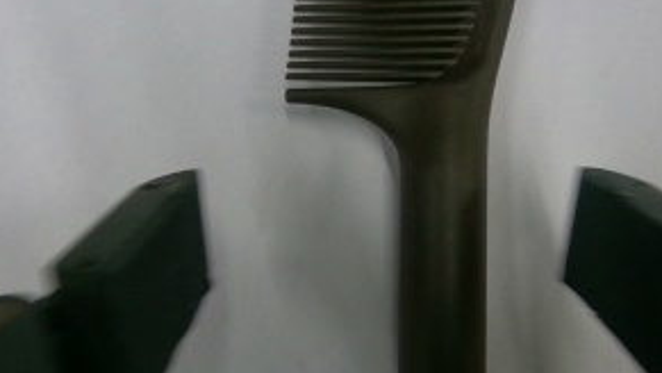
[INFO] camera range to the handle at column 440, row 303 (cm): 9.5
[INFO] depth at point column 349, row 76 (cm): 11.4
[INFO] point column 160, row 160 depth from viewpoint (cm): 12.2
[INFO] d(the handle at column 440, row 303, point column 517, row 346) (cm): 3.4
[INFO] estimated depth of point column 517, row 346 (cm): 11.5
